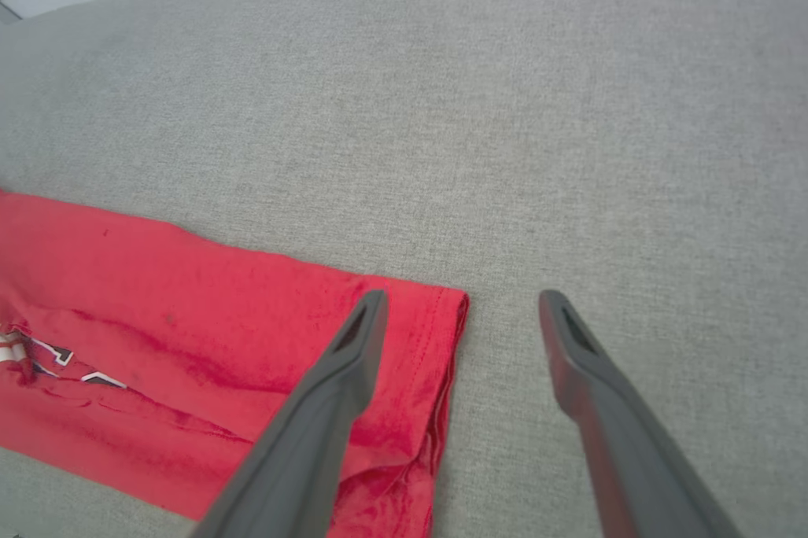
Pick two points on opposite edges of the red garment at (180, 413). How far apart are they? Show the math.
True size ≈ 14.0 cm
Edges: (159, 505), (221, 245)
Size in pixels = √((221 − 159)² + (505 − 245)²) = 267 px
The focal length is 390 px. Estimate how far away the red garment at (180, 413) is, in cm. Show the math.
Distance = focal length × true size ÷ size in pixels = 390 × 14.0 ÷ 267 = 20.4 cm
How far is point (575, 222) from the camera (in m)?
0.196
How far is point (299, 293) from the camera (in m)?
0.205
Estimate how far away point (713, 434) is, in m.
0.158
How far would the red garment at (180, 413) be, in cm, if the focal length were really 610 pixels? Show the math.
Distance = focal length × true size ÷ size in pixels = 610 × 14.0 ÷ 267 = 32.0 cm
